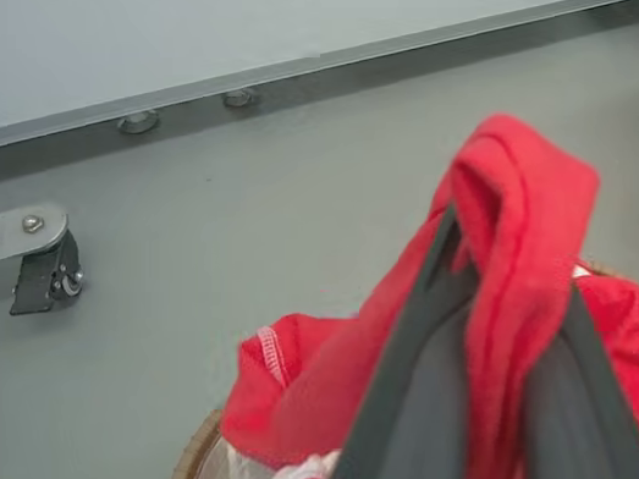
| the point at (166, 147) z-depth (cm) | 67.4 |
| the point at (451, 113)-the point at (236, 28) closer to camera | point at (236, 28) |
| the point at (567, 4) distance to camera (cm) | 64.2 |
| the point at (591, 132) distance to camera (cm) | 61.3 |
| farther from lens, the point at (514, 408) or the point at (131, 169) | point at (131, 169) |
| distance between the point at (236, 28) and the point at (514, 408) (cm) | 55.2 |
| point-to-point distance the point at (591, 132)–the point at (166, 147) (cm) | 45.9 |
